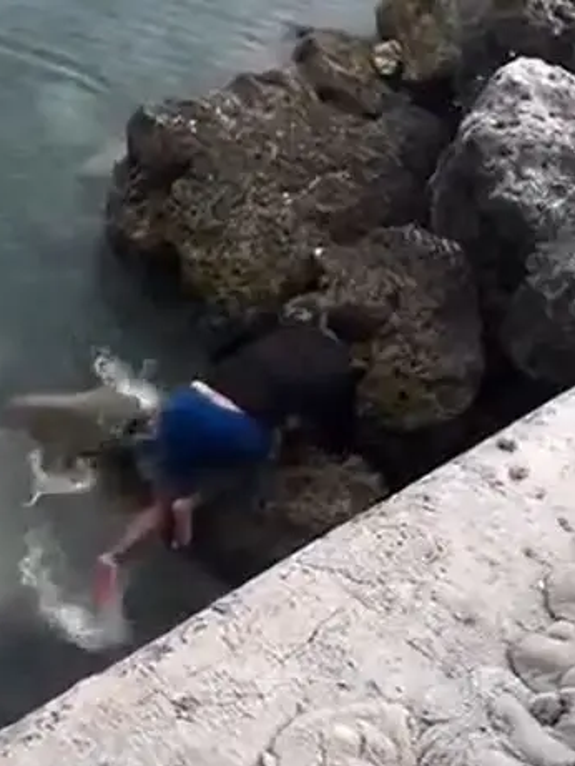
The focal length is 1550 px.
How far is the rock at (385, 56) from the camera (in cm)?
810.9
